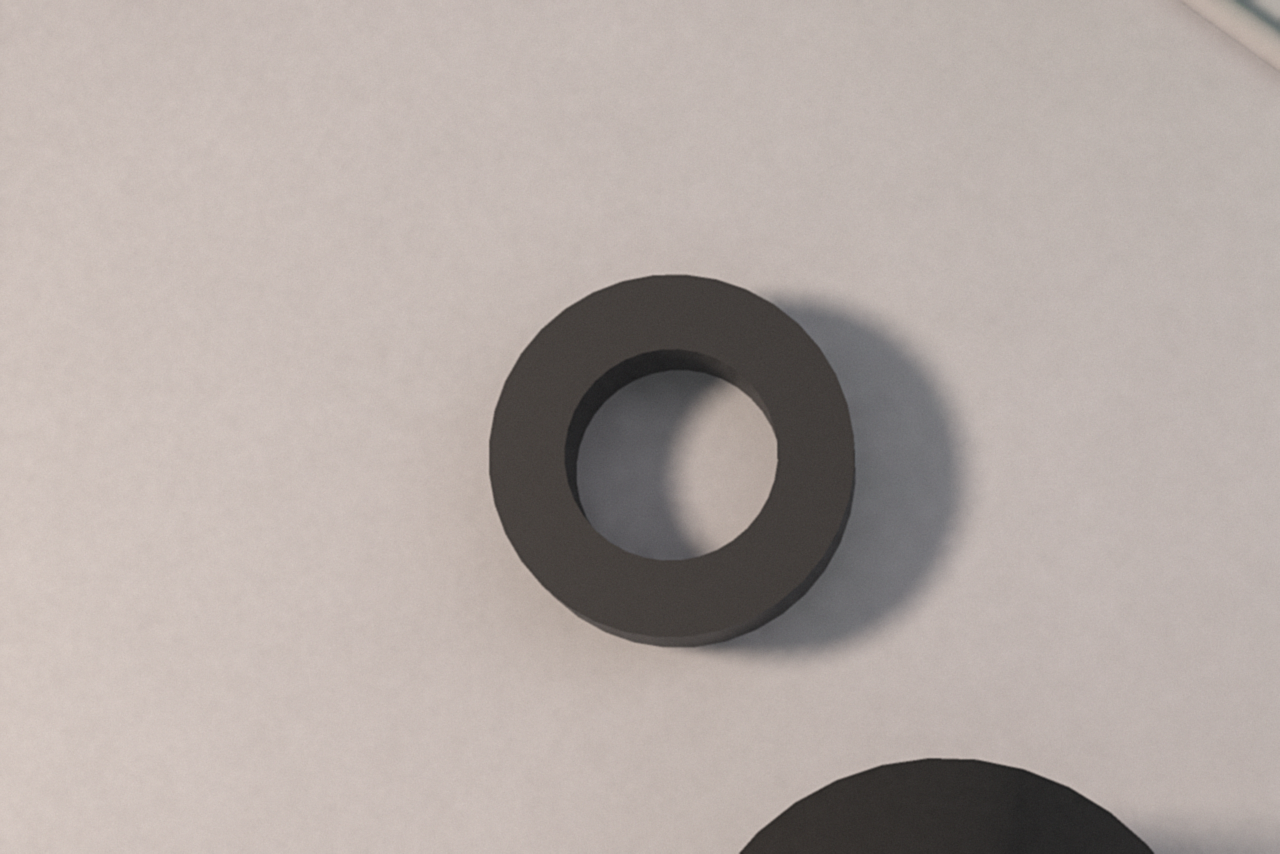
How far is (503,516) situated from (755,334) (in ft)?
0.153

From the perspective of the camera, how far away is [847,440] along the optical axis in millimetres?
477

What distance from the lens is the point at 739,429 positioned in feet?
1.632

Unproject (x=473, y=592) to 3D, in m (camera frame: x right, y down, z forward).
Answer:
(-0.026, 0.026, 0.497)

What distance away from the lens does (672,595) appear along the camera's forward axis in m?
0.475

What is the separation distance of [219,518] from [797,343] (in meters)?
0.096

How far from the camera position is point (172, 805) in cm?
49.5

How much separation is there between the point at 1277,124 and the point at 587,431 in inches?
4.64

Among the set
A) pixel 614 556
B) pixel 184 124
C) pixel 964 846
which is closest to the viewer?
pixel 964 846

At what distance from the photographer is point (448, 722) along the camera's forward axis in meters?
0.494

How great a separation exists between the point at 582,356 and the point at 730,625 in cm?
4.6

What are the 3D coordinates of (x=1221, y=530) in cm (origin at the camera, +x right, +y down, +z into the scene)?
(8.9, 1.6, 49.0)

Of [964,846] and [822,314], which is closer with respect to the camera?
[964,846]

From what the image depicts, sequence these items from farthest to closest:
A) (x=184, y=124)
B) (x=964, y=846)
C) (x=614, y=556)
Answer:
(x=184, y=124), (x=614, y=556), (x=964, y=846)

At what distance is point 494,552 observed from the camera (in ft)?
1.632

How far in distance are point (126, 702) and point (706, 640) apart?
0.092m

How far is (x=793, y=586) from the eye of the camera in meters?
0.474

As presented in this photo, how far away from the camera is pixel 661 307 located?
482 millimetres

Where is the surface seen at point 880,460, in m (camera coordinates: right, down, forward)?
(0.037, 0.005, 0.495)

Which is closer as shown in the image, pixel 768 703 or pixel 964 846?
pixel 964 846

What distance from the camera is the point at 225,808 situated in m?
0.495
